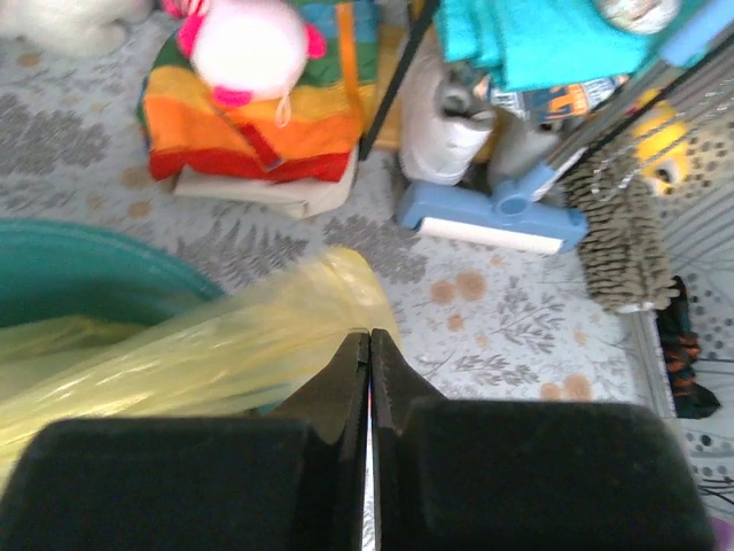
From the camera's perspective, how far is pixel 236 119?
476 mm

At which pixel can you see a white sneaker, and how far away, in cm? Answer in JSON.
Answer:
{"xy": [447, 125], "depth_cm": 44.1}

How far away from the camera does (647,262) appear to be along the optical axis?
543 millimetres

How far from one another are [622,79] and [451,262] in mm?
256

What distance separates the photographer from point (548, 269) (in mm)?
579

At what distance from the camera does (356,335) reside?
0.134 metres

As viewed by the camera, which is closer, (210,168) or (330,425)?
(330,425)

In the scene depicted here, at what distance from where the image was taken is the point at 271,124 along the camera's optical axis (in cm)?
48.4

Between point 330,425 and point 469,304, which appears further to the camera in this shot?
point 469,304

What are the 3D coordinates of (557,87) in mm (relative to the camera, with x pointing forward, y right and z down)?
(367, 157, -161)

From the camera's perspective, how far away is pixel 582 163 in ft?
1.924

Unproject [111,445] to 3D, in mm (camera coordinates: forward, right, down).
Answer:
(33, -19, 12)

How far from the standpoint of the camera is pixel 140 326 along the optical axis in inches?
9.34

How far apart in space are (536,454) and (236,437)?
2.2 cm

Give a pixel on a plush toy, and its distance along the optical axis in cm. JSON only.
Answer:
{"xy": [249, 48], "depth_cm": 44.7}

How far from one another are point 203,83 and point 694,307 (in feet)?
2.263

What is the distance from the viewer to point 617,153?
51.4 cm

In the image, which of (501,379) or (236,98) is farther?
(501,379)

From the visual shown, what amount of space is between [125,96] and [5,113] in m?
0.118
